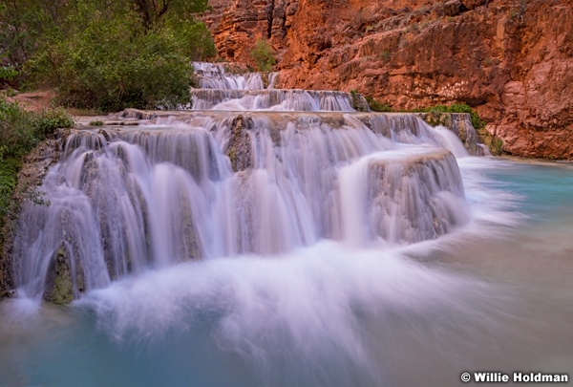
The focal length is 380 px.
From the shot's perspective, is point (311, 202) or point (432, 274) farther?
point (311, 202)

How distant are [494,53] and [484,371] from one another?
13828 mm

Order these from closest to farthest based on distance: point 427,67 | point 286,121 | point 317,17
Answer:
point 286,121 < point 427,67 < point 317,17

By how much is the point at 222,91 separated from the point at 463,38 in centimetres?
922

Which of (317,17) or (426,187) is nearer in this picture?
(426,187)

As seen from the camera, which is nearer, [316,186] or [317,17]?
[316,186]

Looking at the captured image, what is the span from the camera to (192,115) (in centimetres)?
789

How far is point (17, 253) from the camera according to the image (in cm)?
449

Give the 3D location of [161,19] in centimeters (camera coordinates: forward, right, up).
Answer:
(1848, -601, 838)

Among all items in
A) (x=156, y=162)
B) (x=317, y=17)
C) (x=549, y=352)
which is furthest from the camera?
(x=317, y=17)

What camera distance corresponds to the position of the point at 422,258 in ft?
18.3

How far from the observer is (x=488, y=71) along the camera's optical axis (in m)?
14.0

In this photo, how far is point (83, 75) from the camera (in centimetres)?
979

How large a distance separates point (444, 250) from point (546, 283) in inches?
53.9

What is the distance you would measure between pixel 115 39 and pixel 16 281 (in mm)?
8592

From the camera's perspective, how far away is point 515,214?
7.51 meters

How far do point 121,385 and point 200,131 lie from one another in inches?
161

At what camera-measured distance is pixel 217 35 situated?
33406 mm

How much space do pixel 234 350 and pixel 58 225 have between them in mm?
2682

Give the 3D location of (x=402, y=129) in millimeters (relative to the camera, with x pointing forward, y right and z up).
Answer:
(11203, 3392, 1871)

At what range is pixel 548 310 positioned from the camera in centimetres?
418

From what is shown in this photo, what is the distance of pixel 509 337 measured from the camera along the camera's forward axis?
376cm

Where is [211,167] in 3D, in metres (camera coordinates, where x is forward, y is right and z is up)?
(6.34, -1.24, 0.43)
